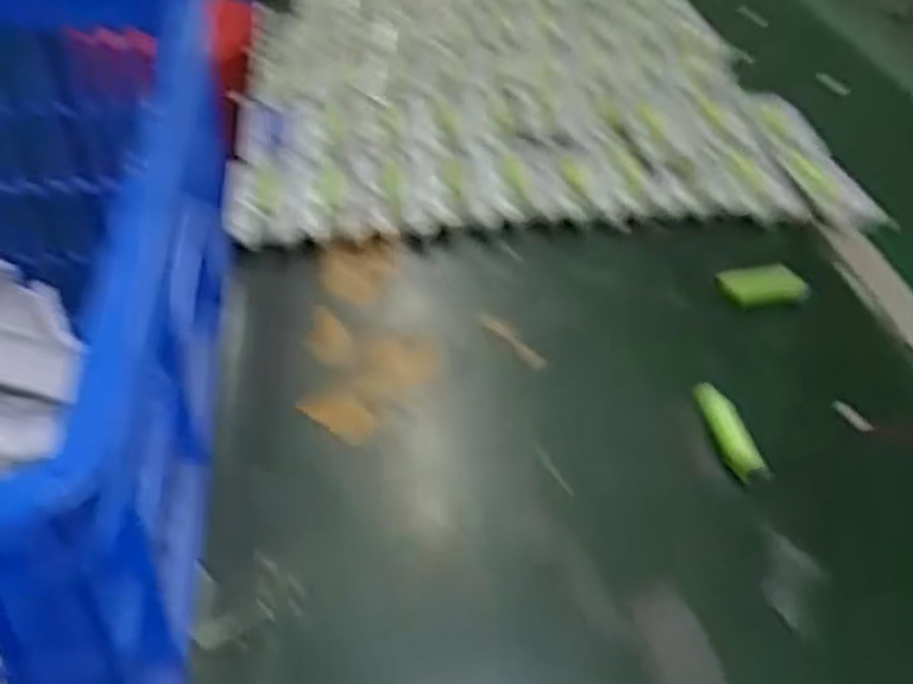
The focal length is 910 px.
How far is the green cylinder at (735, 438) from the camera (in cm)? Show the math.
Opposite edges: (701, 382), (751, 477)
Real span ≈ 5.5 cm
Apparent span = sqrt((751 - 701)^2 + (477 - 382)^2) = 107 px
Depth = focal length * real span / apparent span = 910 * 5.5 / 107 = 46.8 cm
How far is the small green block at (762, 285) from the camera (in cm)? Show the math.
Opposite edges: (720, 290), (804, 280)
Real span ≈ 5.3 cm
Apparent span = sqrt((804 - 720)^2 + (290 - 280)^2) = 85 px
Depth = focal length * real span / apparent span = 910 * 5.3 / 85 = 56.7 cm
